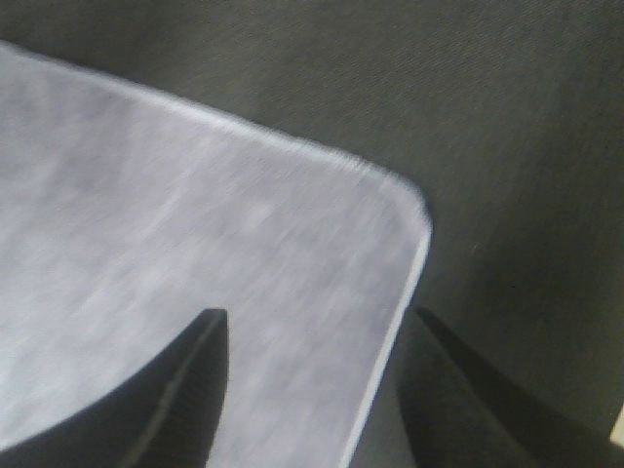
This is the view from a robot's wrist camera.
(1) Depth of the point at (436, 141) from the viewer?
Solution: 273 millimeters
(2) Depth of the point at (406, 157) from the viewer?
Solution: 273 millimeters
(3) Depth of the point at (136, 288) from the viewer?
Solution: 278 millimeters
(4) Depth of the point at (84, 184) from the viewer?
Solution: 287 millimeters
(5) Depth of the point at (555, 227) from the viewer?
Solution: 269 millimeters
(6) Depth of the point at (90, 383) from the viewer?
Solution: 277 millimeters
